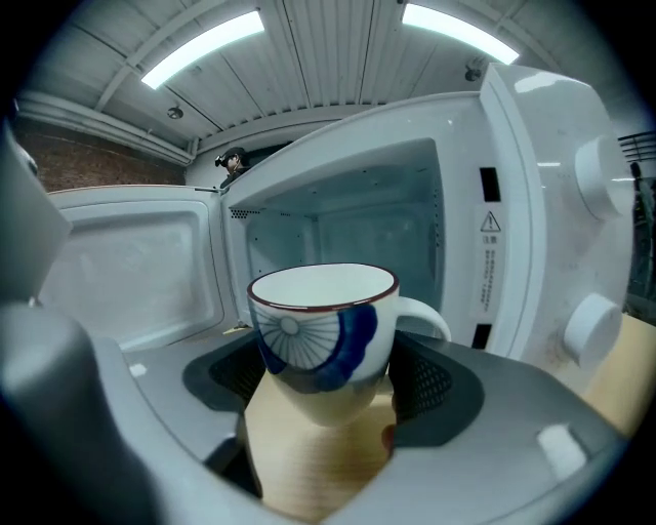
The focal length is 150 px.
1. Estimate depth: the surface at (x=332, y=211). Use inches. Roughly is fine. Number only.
16
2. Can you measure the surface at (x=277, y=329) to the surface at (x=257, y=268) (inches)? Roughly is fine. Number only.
9
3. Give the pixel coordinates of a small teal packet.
No small teal packet in this image.
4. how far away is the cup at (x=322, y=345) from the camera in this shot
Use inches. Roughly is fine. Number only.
3
